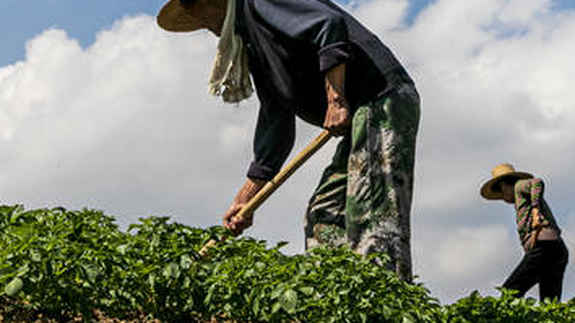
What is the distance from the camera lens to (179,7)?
6230 mm

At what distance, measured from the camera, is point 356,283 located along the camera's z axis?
4.56 m

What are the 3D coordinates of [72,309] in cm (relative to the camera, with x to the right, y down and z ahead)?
(-92, 63, 446)

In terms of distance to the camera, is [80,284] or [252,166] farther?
[252,166]

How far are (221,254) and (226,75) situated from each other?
47.6 inches

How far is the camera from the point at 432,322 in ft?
16.8

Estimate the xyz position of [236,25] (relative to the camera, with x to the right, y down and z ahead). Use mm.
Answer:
(-285, -749, 5927)

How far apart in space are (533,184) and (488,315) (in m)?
4.35

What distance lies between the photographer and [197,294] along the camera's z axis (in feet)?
16.6

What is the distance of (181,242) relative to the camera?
5.17 m

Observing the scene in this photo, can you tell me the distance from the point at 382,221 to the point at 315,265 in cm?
82

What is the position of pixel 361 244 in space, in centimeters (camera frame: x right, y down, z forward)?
(38, 43, 550)

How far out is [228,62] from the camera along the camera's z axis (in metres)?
5.95

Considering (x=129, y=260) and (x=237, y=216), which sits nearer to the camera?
(x=129, y=260)

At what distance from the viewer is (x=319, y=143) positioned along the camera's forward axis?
19.1 ft

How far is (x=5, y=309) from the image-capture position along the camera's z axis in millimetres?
4405

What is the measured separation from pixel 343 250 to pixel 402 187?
710mm

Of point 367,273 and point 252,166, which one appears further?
point 252,166

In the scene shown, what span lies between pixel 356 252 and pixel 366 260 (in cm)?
45

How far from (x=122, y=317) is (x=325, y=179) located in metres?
1.60

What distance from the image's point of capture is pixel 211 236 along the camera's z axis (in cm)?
523
